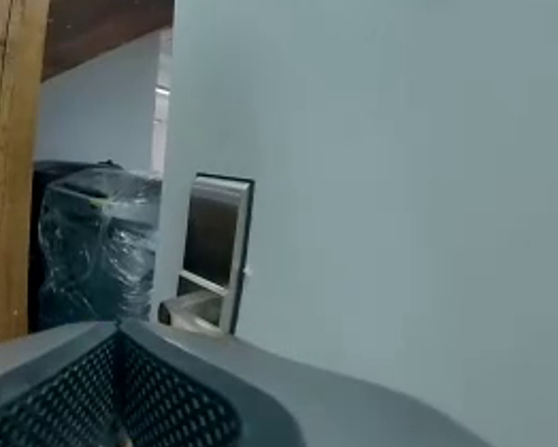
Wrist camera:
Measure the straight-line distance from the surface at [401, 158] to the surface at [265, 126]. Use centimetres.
10.8cm
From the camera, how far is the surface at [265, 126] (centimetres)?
26.1cm
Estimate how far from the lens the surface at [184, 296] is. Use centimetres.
30.5cm
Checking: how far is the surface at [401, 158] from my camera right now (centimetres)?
20.6cm
